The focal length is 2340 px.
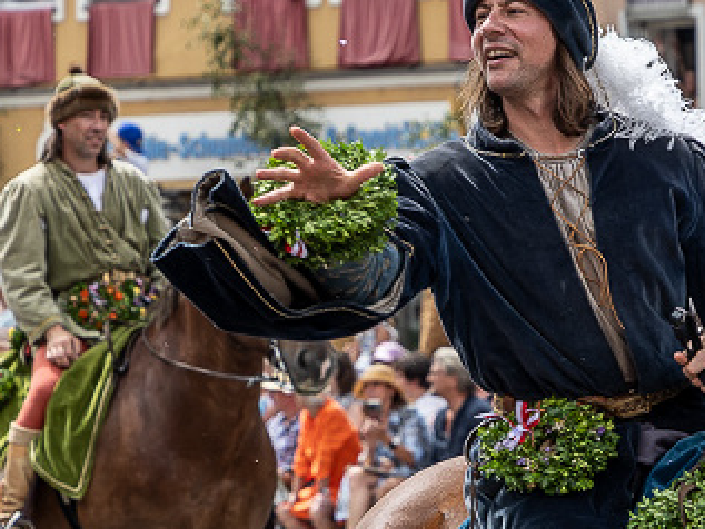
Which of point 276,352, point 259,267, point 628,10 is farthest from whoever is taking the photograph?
point 628,10

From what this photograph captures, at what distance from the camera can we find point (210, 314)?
4292mm

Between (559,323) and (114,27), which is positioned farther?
(114,27)

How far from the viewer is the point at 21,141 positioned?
30.2 m

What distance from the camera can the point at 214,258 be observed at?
13.8 ft

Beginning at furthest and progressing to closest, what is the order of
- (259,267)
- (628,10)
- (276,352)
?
(628,10) > (276,352) > (259,267)

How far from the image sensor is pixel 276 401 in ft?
47.3

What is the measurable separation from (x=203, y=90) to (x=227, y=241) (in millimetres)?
24759

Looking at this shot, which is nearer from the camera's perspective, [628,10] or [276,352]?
[276,352]

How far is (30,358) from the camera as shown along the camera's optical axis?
29.3ft

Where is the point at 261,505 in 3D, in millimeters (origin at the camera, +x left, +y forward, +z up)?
(330, 8453, -874)

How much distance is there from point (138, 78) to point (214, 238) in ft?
83.1

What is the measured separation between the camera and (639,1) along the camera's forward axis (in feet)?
86.5

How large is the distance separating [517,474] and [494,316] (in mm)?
308

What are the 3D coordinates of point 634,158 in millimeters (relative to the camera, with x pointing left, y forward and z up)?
(-555, 4650, 208)

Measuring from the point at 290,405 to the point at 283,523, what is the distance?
724 millimetres

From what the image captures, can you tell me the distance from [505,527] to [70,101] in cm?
455

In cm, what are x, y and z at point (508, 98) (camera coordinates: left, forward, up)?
(-31, 474, 33)

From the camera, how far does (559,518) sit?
440cm

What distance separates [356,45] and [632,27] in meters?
3.25

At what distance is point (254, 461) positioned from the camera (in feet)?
27.5

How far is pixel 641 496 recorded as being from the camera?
4.46 meters

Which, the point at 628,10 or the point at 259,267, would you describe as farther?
the point at 628,10
